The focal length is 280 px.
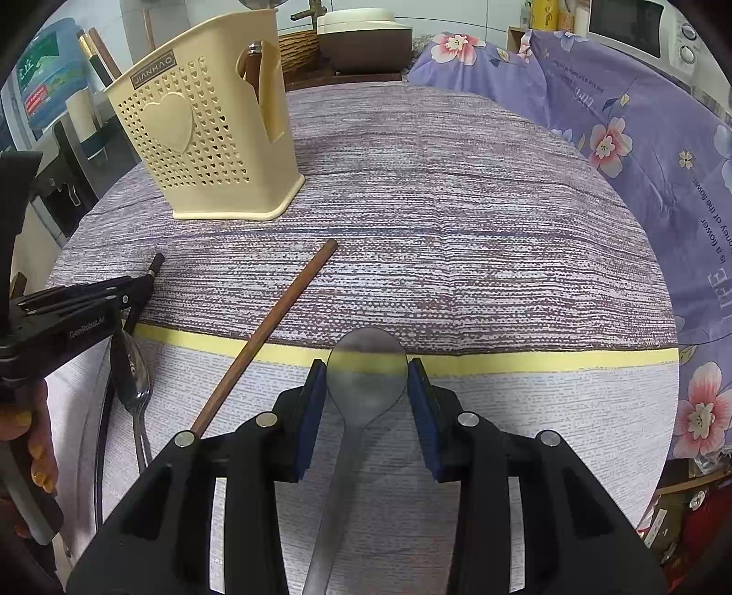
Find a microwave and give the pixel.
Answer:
(641, 27)

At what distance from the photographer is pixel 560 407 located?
0.106m

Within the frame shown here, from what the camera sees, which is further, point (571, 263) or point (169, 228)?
point (169, 228)

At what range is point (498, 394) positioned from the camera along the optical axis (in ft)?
0.379

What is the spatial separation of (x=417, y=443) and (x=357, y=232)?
134mm

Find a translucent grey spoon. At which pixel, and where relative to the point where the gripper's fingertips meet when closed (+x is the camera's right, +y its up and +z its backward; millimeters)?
(366,371), offset (-1, 2, 3)

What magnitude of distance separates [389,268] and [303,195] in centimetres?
10.5

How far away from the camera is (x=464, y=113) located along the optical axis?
0.306 m

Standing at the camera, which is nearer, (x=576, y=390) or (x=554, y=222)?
(x=576, y=390)

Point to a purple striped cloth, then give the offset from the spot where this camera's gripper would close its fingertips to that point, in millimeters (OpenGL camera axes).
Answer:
(457, 228), offset (60, 81, -50)

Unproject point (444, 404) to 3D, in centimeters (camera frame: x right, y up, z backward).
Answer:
(2.5, -3.5, -8.4)

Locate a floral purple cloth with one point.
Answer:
(641, 160)

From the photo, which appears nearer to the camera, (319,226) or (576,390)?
(576,390)

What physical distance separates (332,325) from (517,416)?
0.103m

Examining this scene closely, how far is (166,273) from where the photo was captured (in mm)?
180

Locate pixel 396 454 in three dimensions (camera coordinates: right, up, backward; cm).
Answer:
(1.3, -6.8, -10.6)

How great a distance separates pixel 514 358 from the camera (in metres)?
0.124

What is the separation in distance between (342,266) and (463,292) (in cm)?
7.3

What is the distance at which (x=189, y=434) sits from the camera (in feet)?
0.206

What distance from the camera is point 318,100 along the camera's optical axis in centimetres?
38.4

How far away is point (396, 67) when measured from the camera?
52.3cm

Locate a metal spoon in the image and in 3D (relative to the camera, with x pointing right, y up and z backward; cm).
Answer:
(130,366), at (-13.9, -4.2, -11.8)
